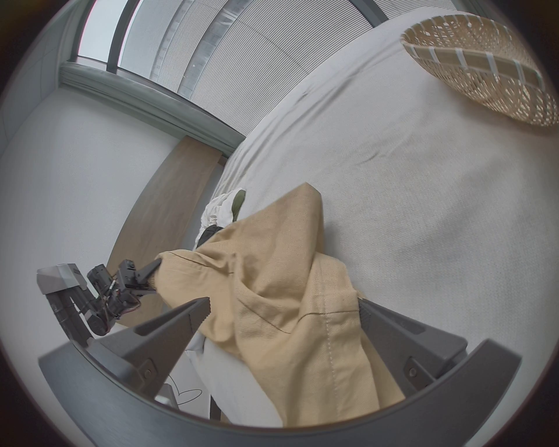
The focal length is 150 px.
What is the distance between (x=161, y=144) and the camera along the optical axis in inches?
39.80

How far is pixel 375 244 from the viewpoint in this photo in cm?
13.1

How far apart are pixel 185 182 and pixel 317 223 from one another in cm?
118.3

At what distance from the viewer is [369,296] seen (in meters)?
0.116

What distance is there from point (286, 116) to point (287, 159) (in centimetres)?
30.9

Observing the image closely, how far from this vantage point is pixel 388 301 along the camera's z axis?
102mm

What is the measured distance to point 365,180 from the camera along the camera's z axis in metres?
0.163

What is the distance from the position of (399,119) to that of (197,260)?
36.7 cm

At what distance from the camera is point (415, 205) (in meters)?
0.108

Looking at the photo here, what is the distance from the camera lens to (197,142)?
1176 mm

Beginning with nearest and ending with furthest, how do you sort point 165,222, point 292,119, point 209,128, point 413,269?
point 413,269, point 292,119, point 165,222, point 209,128

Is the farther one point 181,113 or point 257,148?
point 181,113

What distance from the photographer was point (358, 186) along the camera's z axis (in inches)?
6.63

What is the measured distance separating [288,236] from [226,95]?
53.43 inches

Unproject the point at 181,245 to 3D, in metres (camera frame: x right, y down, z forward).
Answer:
(-0.644, 0.142, 0.888)

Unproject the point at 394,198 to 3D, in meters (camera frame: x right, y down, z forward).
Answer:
(0.116, -0.026, 0.127)

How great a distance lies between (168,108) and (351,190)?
146.8cm

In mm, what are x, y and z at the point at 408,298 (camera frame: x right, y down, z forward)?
(103, 59, 89)

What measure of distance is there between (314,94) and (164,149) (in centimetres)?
127.9

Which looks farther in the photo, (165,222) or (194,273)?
(165,222)

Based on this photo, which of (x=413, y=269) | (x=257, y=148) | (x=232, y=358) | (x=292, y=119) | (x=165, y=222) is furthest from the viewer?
(x=165, y=222)

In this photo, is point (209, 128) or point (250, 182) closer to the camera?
point (250, 182)

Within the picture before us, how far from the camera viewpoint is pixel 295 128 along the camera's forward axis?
389mm
